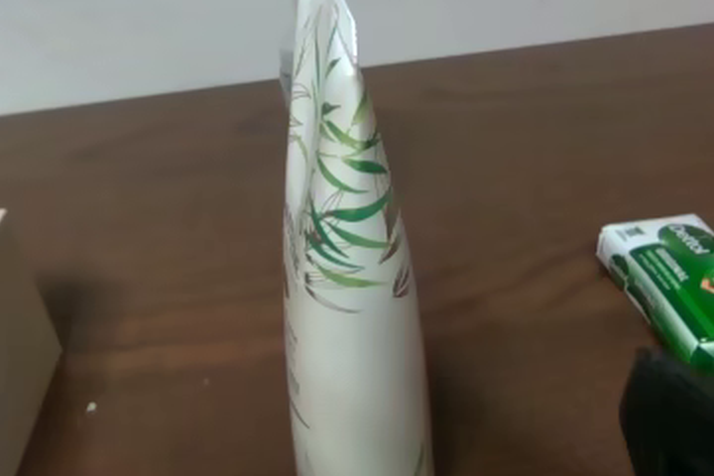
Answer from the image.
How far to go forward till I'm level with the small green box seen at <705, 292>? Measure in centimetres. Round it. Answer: 17
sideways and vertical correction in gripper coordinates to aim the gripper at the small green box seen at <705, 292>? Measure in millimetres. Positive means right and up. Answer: [182, -104]
